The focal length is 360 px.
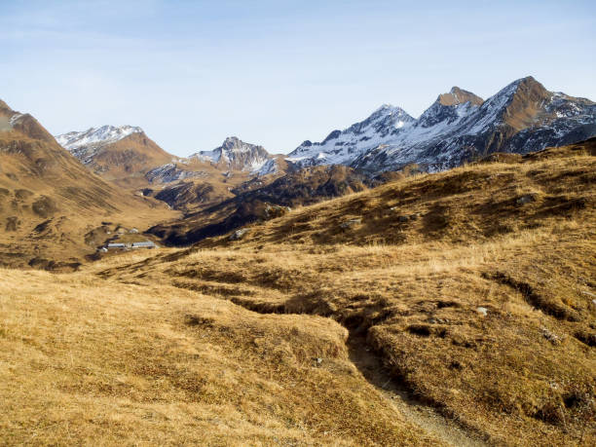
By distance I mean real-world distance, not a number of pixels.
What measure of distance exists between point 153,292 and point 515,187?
93.3 ft

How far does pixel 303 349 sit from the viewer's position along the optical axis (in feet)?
44.5

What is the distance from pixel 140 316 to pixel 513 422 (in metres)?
14.7

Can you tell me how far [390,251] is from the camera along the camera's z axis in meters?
24.6

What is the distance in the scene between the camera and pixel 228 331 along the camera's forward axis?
1498 cm

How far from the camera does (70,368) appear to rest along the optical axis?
11.2 m

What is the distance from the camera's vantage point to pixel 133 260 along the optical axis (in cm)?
4412

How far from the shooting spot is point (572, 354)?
11516 millimetres

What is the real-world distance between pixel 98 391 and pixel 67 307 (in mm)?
7284

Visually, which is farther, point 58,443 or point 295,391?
point 295,391

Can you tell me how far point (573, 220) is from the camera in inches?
871

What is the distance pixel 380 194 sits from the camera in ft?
125

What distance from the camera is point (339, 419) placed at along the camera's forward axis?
32.8ft

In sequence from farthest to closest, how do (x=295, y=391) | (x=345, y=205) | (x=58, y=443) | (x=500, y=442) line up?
(x=345, y=205) > (x=295, y=391) > (x=500, y=442) > (x=58, y=443)

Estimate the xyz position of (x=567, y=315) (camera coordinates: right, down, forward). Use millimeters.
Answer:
(10095, 3432, 13406)

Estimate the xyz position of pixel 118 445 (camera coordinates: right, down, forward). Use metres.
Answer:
(-3.85, 4.76, 7.66)

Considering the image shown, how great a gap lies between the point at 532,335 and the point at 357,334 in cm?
630

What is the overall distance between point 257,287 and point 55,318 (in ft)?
36.5

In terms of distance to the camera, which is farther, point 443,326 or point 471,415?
point 443,326

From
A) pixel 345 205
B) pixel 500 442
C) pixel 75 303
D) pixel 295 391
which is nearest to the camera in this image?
pixel 500 442

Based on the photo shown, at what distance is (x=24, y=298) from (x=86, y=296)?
2.53m

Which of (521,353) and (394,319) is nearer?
(521,353)

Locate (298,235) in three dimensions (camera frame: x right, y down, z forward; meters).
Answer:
(0.05, 1.11, 33.88)
